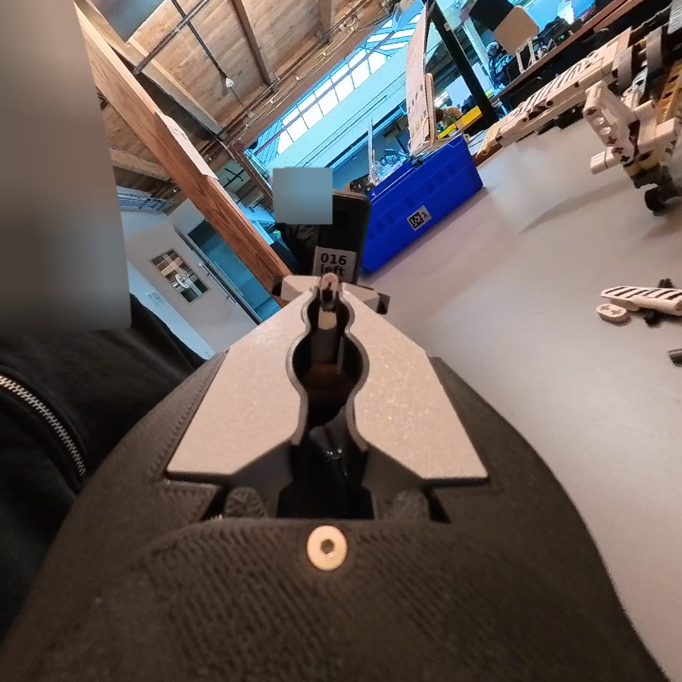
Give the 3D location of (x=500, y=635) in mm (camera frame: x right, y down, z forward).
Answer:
(20, 37, 45)

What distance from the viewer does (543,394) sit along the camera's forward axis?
168 mm

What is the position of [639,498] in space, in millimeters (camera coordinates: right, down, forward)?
(96, 50, 113)

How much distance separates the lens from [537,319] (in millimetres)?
215

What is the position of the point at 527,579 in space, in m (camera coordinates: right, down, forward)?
(0.026, 0.033, 0.050)

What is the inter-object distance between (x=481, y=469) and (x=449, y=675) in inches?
1.30

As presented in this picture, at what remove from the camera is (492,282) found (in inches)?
11.53

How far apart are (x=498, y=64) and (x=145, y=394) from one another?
459.9cm

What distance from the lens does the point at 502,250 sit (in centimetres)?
33.3

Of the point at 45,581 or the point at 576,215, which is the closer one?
the point at 45,581

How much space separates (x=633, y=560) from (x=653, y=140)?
0.757 ft

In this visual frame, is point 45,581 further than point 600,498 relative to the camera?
No

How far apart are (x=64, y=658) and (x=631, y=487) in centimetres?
15.1

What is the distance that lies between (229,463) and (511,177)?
63.0 cm

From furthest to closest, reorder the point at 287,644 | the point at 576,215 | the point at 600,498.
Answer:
the point at 576,215, the point at 600,498, the point at 287,644

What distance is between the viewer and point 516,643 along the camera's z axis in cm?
4.5

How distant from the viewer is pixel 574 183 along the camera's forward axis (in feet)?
1.147

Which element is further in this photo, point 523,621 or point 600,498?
point 600,498

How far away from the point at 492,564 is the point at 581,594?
1.4 cm

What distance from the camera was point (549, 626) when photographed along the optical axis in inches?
1.82

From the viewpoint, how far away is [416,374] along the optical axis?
89mm

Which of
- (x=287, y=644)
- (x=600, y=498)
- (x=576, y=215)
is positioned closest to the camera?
(x=287, y=644)

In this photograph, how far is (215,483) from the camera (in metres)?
0.064
